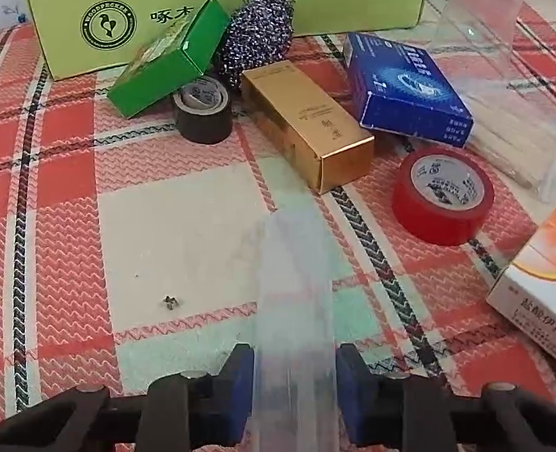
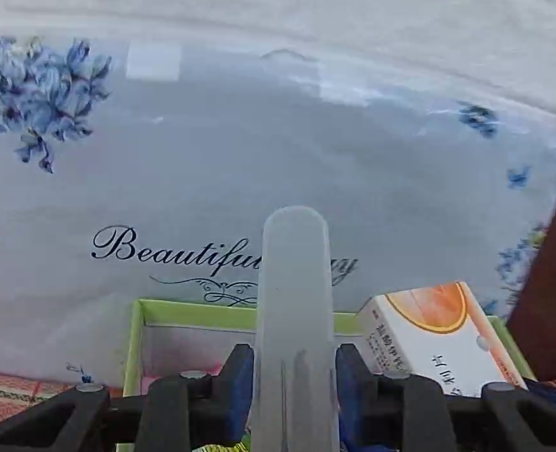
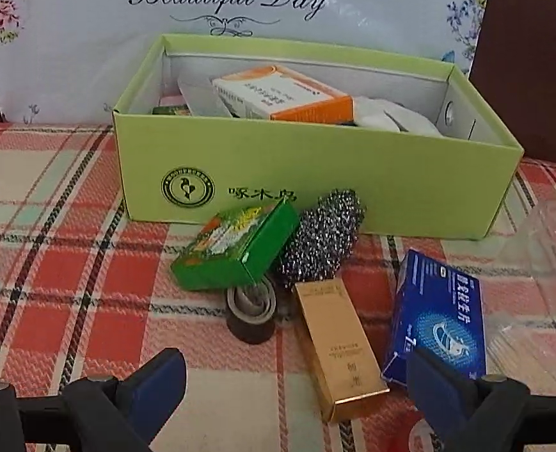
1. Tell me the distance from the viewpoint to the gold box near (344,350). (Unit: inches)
9.5 inches
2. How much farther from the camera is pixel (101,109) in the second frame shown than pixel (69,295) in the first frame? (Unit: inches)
2.3 inches
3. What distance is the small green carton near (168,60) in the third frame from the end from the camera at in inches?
8.8 inches
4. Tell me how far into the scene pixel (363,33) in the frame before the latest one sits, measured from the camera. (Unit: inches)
10.4 inches
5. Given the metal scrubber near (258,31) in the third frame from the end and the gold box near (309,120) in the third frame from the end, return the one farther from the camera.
the metal scrubber
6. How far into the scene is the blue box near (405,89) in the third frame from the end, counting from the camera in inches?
8.8 inches
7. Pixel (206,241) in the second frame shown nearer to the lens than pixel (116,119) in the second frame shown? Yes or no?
no
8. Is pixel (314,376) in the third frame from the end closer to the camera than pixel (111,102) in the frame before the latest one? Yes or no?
yes
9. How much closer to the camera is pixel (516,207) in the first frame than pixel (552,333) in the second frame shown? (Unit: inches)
6.5 inches
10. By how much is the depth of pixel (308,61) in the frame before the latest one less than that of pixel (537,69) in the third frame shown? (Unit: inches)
6.3 inches
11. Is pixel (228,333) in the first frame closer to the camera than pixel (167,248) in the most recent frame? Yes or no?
yes
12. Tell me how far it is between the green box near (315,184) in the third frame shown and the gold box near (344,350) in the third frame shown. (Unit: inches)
4.6 inches
